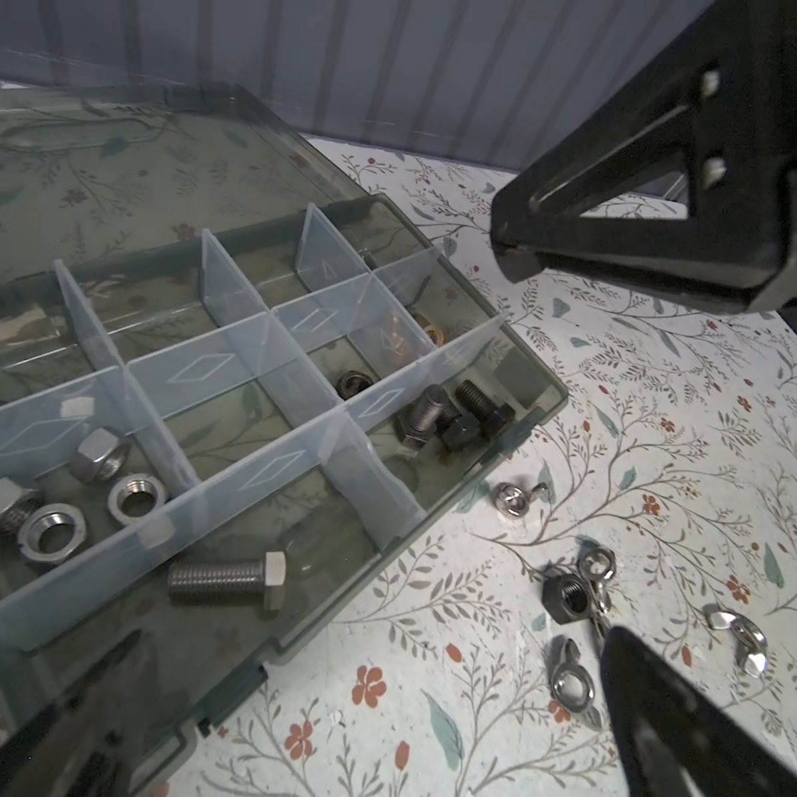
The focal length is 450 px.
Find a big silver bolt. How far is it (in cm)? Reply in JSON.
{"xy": [198, 582], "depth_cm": 19.1}
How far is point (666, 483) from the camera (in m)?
0.344
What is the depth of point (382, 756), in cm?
19.5
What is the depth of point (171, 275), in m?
0.257
